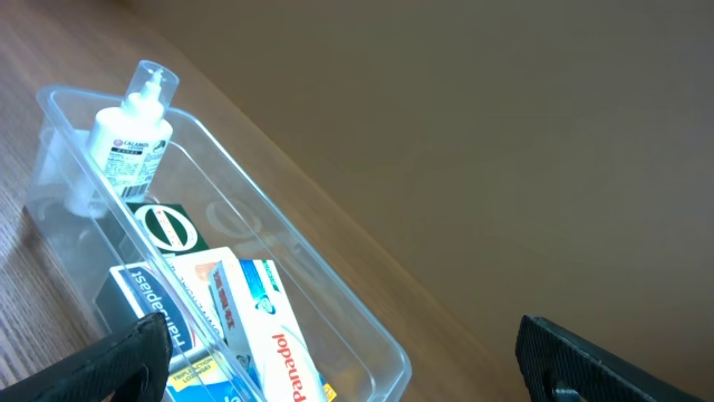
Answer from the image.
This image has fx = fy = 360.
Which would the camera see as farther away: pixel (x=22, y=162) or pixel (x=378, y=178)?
pixel (x=378, y=178)
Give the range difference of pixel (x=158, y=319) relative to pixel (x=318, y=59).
-59.2 cm
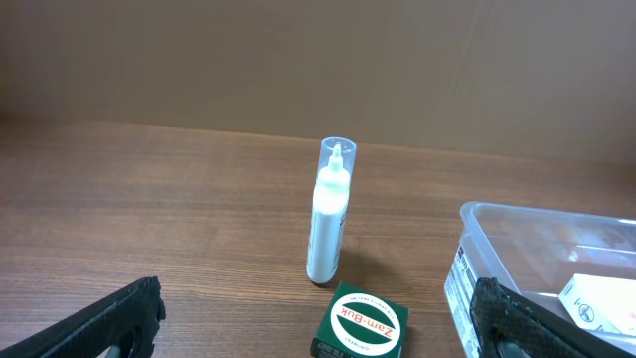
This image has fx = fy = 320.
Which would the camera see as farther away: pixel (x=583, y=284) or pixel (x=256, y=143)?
pixel (x=256, y=143)
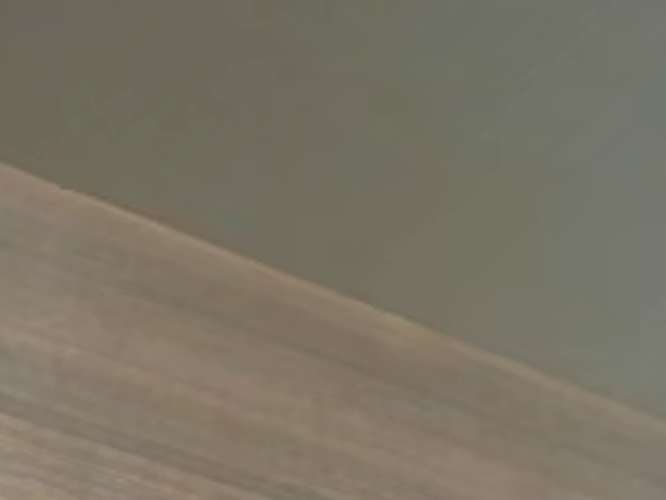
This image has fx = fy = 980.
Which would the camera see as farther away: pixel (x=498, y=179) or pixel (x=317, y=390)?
pixel (x=498, y=179)
